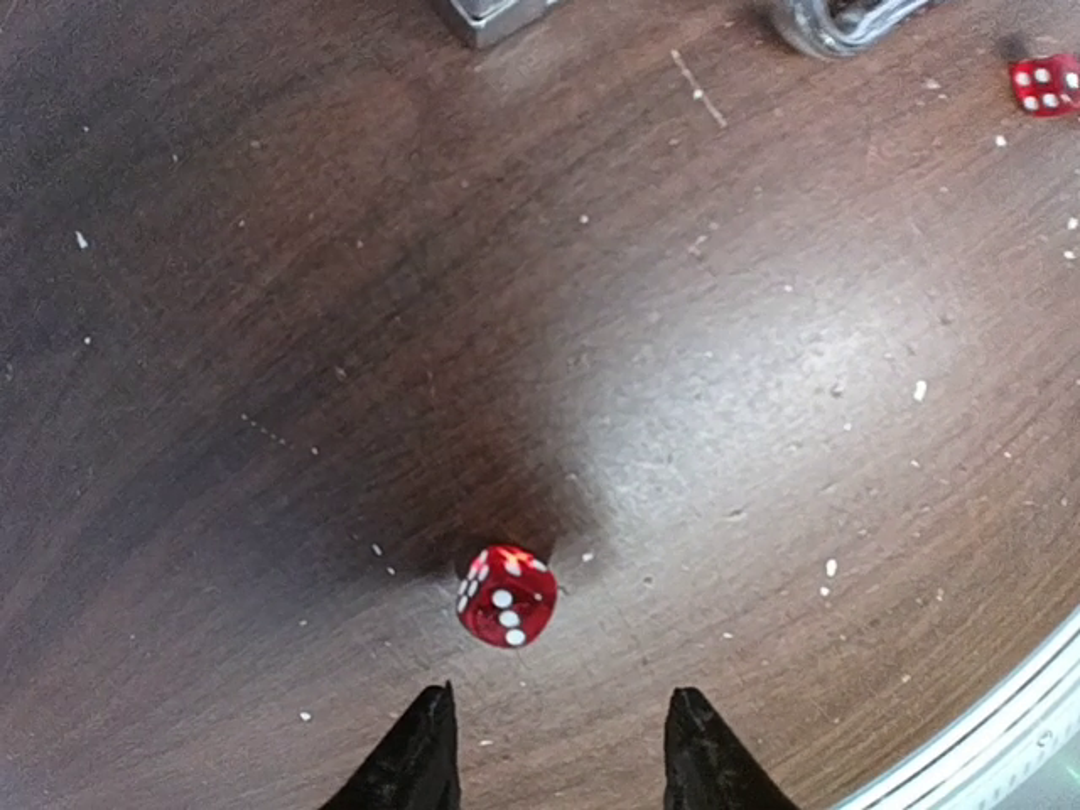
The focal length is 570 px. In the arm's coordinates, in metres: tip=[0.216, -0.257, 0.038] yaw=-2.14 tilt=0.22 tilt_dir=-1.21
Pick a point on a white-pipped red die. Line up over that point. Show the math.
White-pipped red die: at (507, 596)
Going straight down, the gripper lands at: (541, 618)
Offset right in the picture ≈ -0.008 m
Offset up in the picture ≈ 0.016 m
Picture right, in the arm's axes = (cos(yaw), sin(yaw)) = (cos(-2.14), sin(-2.14)) = (-0.539, -0.842)
Picture up, in the arm's axes = (-sin(yaw), cos(yaw)) = (0.842, -0.539)
Move = offset right × picture right + offset up × picture up = -0.008 × (-0.539, -0.842) + 0.016 × (0.842, -0.539) = (0.018, -0.002) m
Goal = tip + move = (0.216, -0.257) + (0.018, -0.002) = (0.234, -0.259) m
Distance to move = √(0.018² + (-0.002)²) = 0.018 m
Lined up before the move (within 0.02 m)? 0.018 < 0.02, so yes
